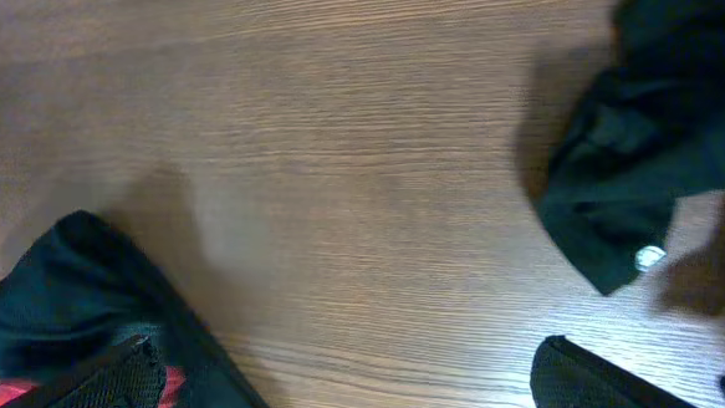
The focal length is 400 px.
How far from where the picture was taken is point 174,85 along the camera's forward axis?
318 mm

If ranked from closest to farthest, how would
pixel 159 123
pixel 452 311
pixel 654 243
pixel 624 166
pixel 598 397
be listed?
1. pixel 598 397
2. pixel 624 166
3. pixel 654 243
4. pixel 452 311
5. pixel 159 123

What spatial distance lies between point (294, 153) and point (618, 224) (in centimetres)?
21.9

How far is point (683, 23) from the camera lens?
23.4cm

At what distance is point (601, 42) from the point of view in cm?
25.4

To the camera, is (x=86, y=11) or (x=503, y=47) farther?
(x=86, y=11)

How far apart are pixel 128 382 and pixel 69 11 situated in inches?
14.91

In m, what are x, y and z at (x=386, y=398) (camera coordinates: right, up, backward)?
(0.018, -0.150, -0.309)

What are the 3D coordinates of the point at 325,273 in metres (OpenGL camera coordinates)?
(-0.029, -0.053, -0.308)

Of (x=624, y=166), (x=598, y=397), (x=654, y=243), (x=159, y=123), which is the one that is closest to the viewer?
(x=598, y=397)

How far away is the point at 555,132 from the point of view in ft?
0.87

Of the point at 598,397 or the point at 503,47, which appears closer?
the point at 598,397

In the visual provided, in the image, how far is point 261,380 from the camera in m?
0.33

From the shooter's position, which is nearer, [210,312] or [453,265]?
[453,265]

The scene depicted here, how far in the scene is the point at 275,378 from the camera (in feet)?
1.07

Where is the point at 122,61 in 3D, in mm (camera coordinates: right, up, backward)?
(-199, 118, -326)

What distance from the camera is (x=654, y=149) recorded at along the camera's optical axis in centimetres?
21.0

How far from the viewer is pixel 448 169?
0.922ft

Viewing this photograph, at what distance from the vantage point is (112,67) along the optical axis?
0.33m

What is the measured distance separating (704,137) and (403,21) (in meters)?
0.18

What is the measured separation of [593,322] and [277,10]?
310 mm

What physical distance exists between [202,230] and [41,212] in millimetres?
171

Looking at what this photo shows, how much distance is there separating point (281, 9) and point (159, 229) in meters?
0.20
